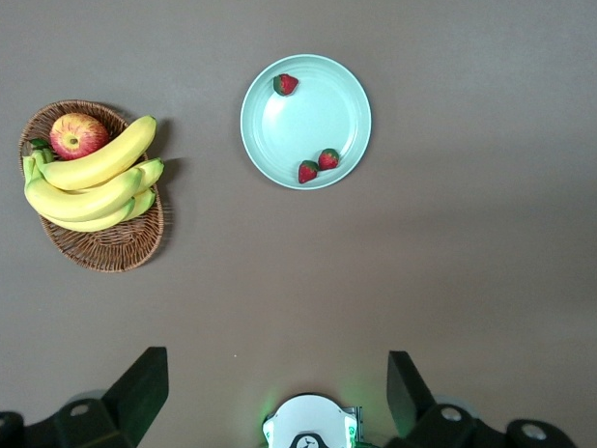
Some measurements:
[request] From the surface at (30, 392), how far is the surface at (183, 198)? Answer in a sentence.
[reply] The surface at (183, 198) lies at a distance from the surface at (30, 392) of about 20.4 inches.
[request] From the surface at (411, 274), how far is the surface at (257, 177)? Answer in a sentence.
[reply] The surface at (257, 177) lies at a distance from the surface at (411, 274) of about 12.5 inches.
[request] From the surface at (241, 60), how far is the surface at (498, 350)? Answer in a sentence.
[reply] The surface at (498, 350) lies at a distance from the surface at (241, 60) of about 27.1 inches.
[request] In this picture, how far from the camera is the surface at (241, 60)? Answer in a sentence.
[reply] From where the picture was taken, the surface at (241, 60) is about 22.5 inches away.
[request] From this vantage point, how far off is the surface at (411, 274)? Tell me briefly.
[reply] The surface at (411, 274) sits 26.0 inches from the camera.
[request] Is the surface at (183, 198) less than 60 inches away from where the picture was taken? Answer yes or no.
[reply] Yes.
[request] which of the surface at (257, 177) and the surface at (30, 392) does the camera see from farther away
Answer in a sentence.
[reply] Of the surface at (257, 177) and the surface at (30, 392), the more distant from the viewpoint is the surface at (30, 392).
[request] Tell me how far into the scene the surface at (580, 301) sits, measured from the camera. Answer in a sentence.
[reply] The z-distance from the camera to the surface at (580, 301) is 26.4 inches.
